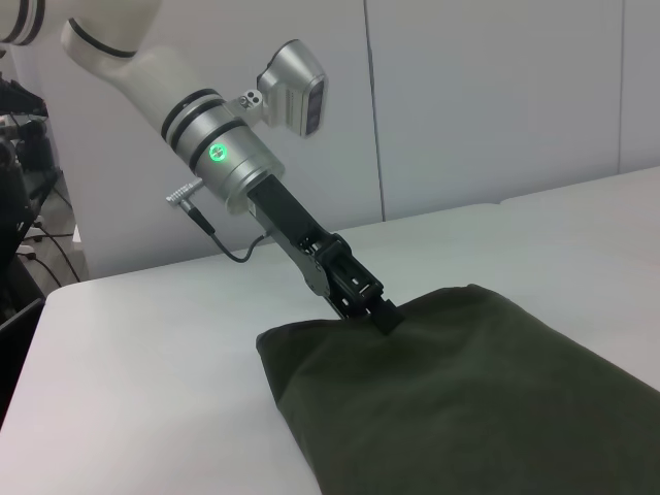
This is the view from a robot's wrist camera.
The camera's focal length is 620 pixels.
Let me check the distance from the shirt near column 495, row 403 to the spot at pixel column 614, row 178. (in inches) Answer in JSON.
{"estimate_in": 25.2}
From where this photo was taken, how far away is the shirt near column 495, row 403 (inches)? Answer in JSON.
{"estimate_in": 16.3}
From the viewpoint of this shot, is the spot at pixel column 485, row 131 under 50 inches away? Answer in JSON.
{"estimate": true}
Is the camera more than 10 inches away from the spot at pixel column 337, row 414? Answer in JSON.
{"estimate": true}
Tell me which of the spot at pixel column 564, row 324 and the spot at pixel column 531, row 125 is more distant from the lens. Answer in JSON.
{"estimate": "spot at pixel column 531, row 125"}
From where this photo was taken, how far away is the spot at pixel column 249, row 384 (inches)? Answer in JSON.
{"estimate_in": 19.3}
